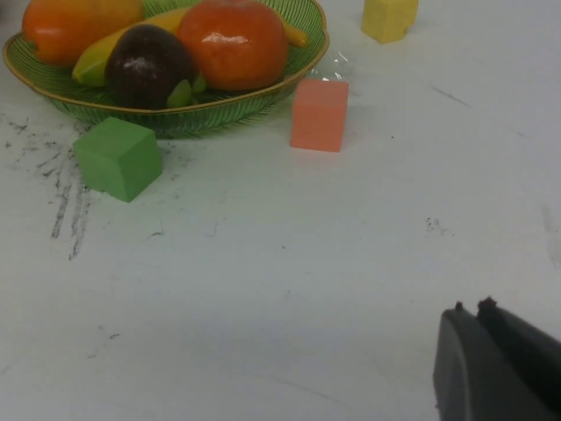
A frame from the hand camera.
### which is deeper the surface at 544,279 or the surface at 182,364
The surface at 544,279

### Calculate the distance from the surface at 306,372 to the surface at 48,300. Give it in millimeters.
136 mm

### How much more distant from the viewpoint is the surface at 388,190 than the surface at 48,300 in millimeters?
66 mm

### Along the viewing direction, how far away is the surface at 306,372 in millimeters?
239 mm

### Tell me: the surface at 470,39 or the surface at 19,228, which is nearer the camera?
The surface at 19,228

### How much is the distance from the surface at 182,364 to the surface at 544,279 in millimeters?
190 mm

